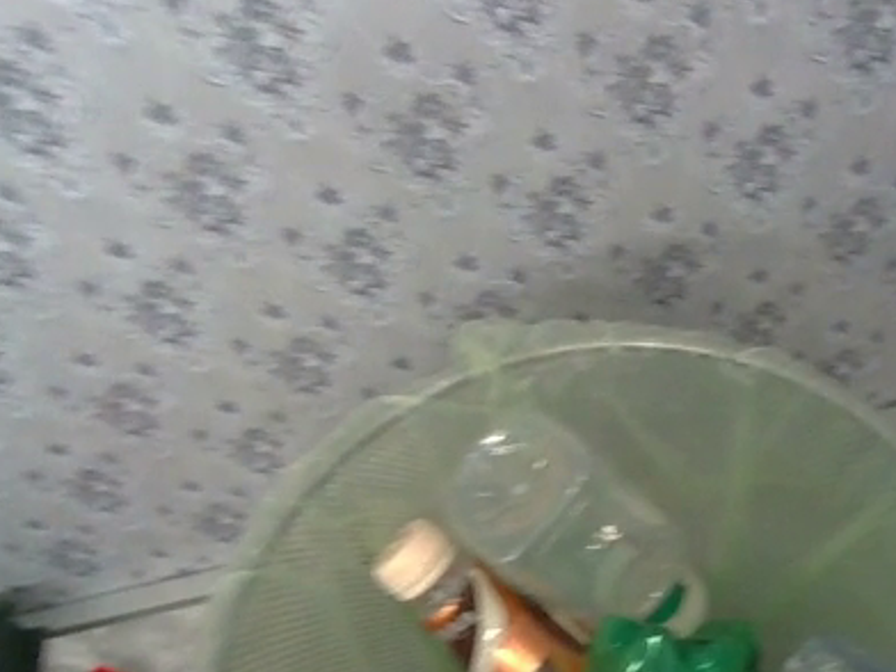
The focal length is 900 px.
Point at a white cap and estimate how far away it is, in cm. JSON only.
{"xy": [419, 558], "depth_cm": 36.0}
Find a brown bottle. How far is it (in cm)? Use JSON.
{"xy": [520, 657], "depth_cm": 36.9}
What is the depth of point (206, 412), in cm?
57.2
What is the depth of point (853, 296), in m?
0.590
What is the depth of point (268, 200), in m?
0.464
